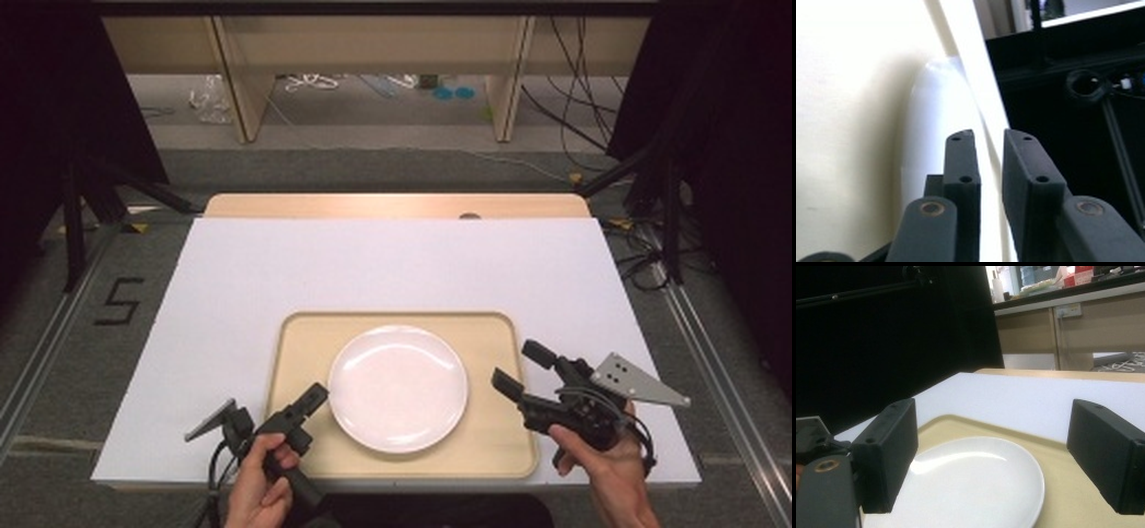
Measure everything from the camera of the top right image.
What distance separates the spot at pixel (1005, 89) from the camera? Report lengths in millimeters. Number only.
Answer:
1524
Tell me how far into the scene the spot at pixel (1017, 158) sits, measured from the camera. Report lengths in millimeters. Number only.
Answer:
91
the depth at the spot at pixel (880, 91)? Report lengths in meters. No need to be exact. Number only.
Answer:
0.15
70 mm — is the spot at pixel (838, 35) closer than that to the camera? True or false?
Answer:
false
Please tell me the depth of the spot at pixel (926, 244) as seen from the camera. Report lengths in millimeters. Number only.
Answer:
60
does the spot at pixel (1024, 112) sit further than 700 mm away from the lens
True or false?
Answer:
true
